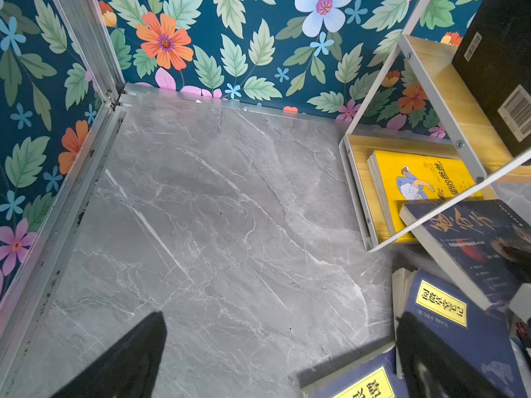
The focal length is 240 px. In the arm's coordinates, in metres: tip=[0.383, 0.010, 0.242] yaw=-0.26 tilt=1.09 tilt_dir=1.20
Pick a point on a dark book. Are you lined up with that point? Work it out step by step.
Dark book: pixel (463, 233)
Spot straight below the gripper: (238, 355)
Error right in the picture: about 0.282 m
Error up in the picture: about 0.127 m
Picture right, in the arm's axes = (cos(yaw), sin(yaw)) = (cos(-0.26), sin(-0.26)) = (0.966, -0.257)
Picture up, in the arm's axes = (-sin(yaw), cos(yaw)) = (0.257, 0.966)
Move = error right * picture right + error up * picture up = 0.282 * (0.966, -0.257) + 0.127 * (0.257, 0.966) = (0.305, 0.050) m
Goal = tip + move = (0.383, 0.010) + (0.305, 0.050) = (0.688, 0.060) m
Length of the move = sqrt(0.305^2 + 0.050^2) = 0.309 m
Lined up (within 0.02 m)? 0.309 >= 0.02, so no
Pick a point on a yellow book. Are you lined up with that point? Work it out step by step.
Yellow book: pixel (419, 182)
Spot straight below the gripper: (238, 355)
Error right in the picture: about 0.274 m
Error up in the picture: about 0.229 m
Picture right, in the arm's axes = (cos(yaw), sin(yaw)) = (cos(-0.26), sin(-0.26)) = (0.966, -0.257)
Picture up, in the arm's axes = (-sin(yaw), cos(yaw)) = (0.257, 0.966)
Move = error right * picture right + error up * picture up = 0.274 * (0.966, -0.257) + 0.229 * (0.257, 0.966) = (0.324, 0.151) m
Goal = tip + move = (0.383, 0.010) + (0.324, 0.151) = (0.707, 0.161) m
Length of the move = sqrt(0.324^2 + 0.151^2) = 0.357 m
Lined up (within 0.02 m)? 0.357 >= 0.02, so no
